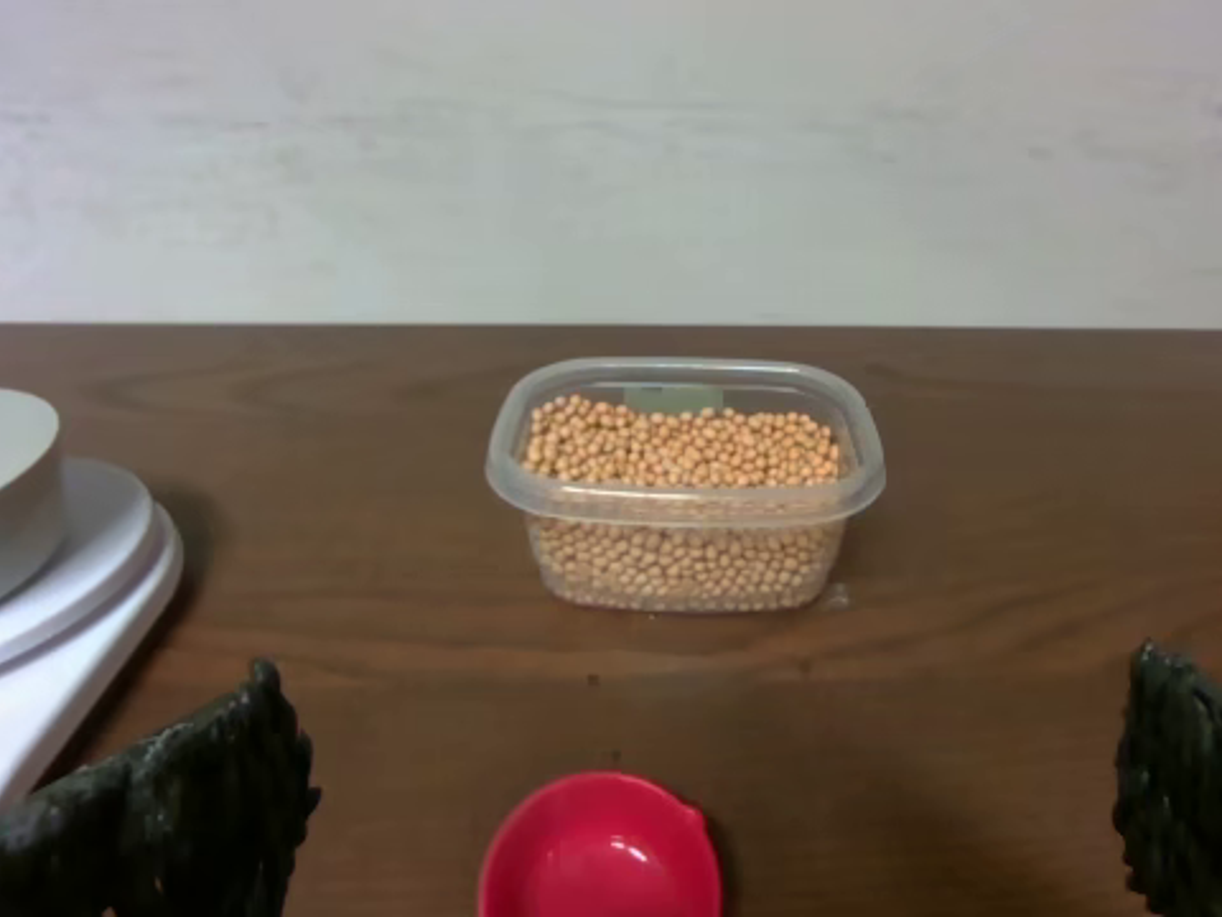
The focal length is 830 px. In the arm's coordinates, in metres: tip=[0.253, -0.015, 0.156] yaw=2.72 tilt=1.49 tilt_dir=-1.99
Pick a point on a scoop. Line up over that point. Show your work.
Scoop: at (604, 849)
Where the gripper would land: below the image
Error right in the image ≈ -0.025 m
Error up in the image ≈ 0.087 m
Image right, in the arm's axes = (cos(yaw), sin(yaw)) = (cos(2.72), sin(2.72)) = (-0.912, 0.409)
Image up, in the arm's axes = (-sin(yaw), cos(yaw)) = (-0.409, -0.912)
Move = error right * image right + error up * image up = -0.025 * (-0.912, 0.409) + 0.087 * (-0.409, -0.912) = (-0.013, -0.090) m
Goal = tip + move = (0.253, -0.015) + (-0.013, -0.090) = (0.240, -0.105) m
Distance to move = sqrt((-0.013)^2 + (-0.090)^2) = 0.091 m
Lined up before moving (within 0.02 m)? 0.091 >= 0.02, so no
